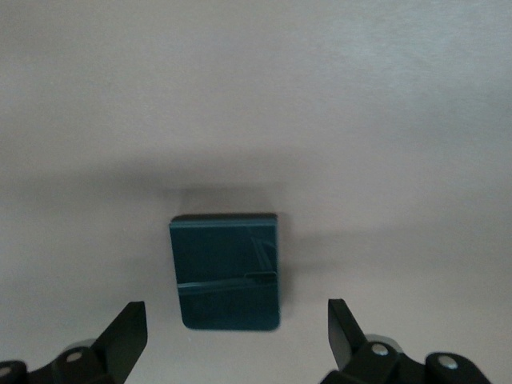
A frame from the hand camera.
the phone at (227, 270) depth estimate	20.5 cm.
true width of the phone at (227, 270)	6.9 cm.
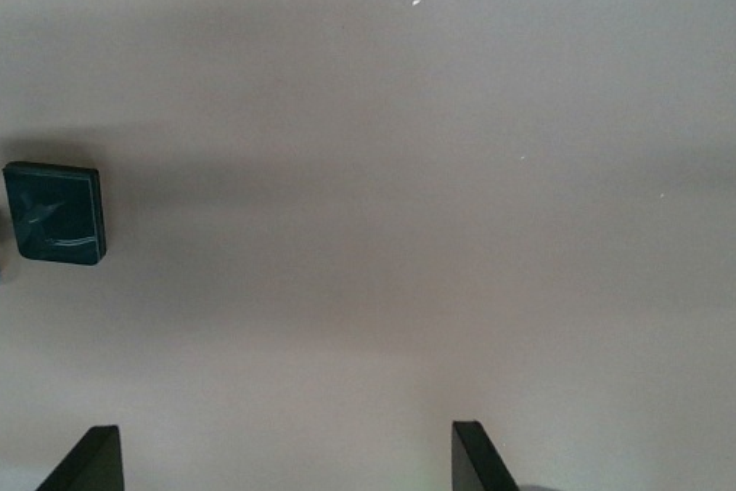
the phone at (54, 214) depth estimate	45.4 cm.
